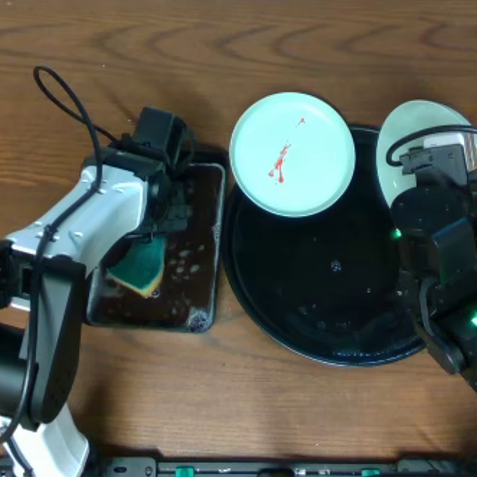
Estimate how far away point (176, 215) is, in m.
0.846
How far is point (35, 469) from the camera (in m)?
0.614
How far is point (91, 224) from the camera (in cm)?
55.2
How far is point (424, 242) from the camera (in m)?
0.557
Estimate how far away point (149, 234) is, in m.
0.848
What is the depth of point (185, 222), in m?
0.845
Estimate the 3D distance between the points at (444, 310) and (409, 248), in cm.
6.7
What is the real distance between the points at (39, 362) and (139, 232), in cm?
38.3
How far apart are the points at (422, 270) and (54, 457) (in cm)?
38.0
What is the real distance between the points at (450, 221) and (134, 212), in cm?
29.1
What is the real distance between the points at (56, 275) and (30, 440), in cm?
17.0
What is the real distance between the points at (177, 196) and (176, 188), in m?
0.012
